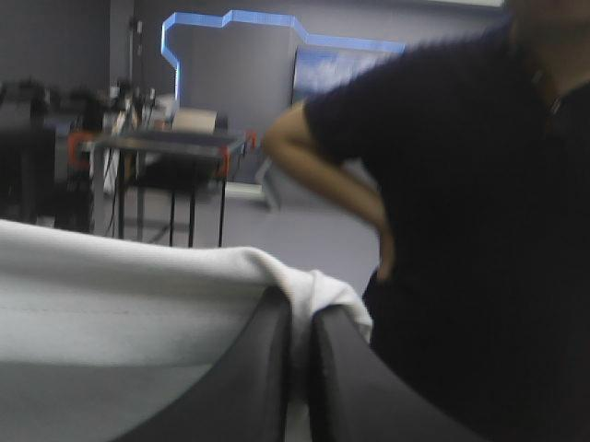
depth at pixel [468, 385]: 62.8 cm.
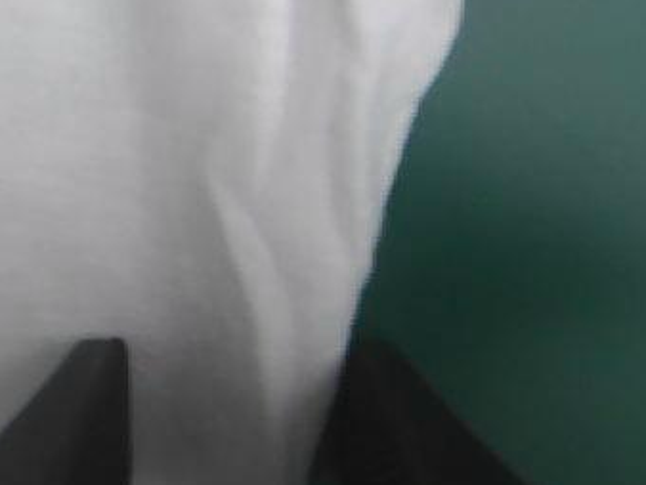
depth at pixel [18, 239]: 11.4 cm.
